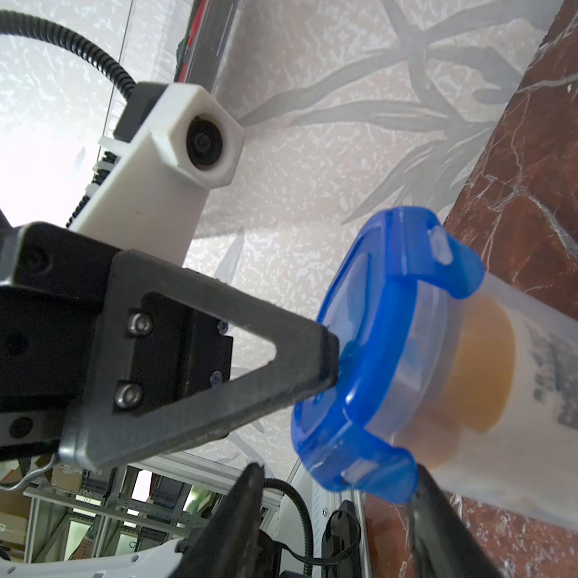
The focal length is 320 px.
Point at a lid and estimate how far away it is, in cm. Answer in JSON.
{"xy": [404, 251], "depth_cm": 9.0}
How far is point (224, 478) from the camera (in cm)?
63.5
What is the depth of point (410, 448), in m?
0.09
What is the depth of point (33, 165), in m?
0.45
